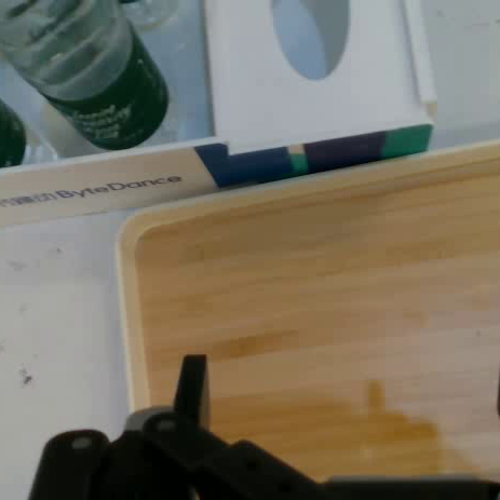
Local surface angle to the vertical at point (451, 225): 90 degrees
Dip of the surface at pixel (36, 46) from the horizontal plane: 74 degrees
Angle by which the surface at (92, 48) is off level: 76 degrees
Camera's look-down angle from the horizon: 75 degrees
